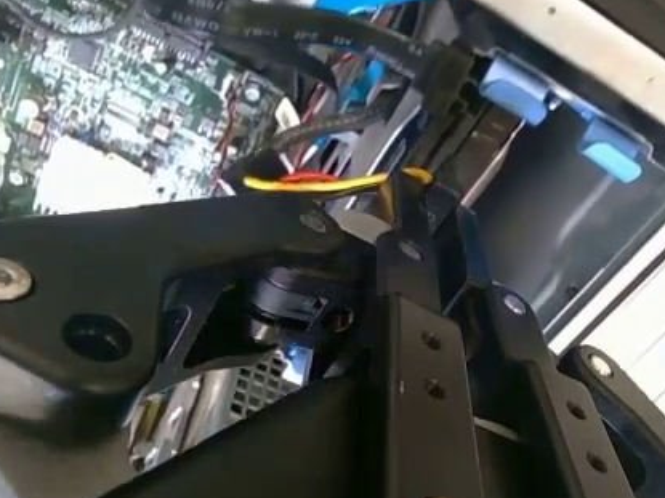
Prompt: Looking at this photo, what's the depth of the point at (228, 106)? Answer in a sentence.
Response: The point at (228, 106) appears at a camera distance of 30.1 centimetres.

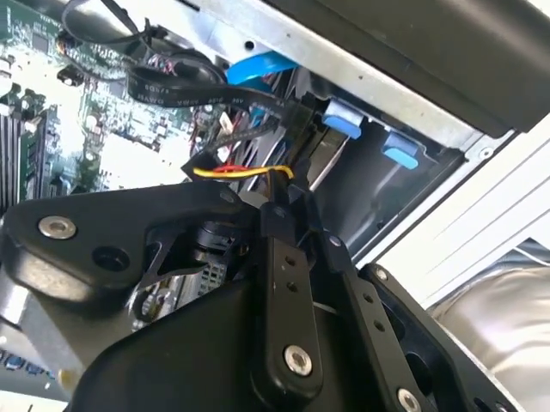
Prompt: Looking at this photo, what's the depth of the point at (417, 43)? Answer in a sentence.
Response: The point at (417, 43) appears at a camera distance of 11.0 centimetres.

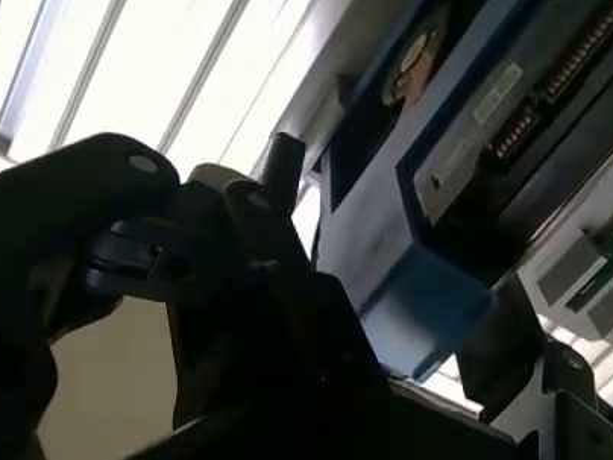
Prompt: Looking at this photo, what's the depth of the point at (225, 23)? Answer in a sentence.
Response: The point at (225, 23) appears at a camera distance of 24.4 centimetres.

